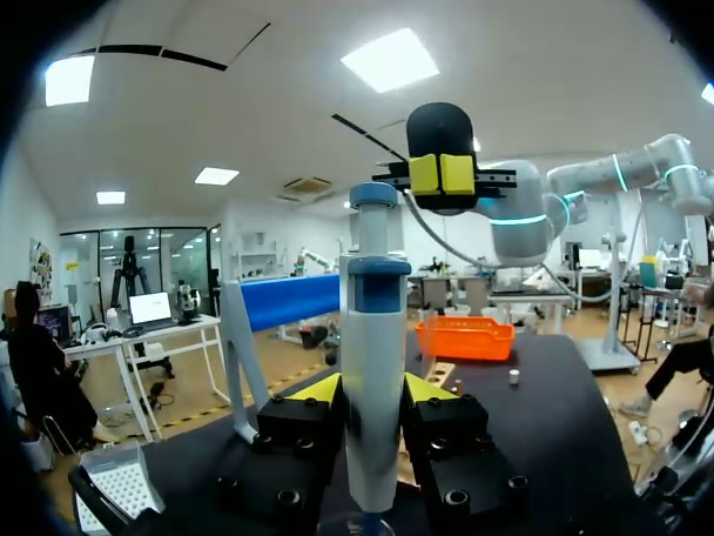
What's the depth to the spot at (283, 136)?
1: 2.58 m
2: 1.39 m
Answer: 1
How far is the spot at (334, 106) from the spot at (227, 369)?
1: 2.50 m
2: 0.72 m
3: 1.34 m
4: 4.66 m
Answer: 1
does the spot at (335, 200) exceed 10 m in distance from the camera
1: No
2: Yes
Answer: 1
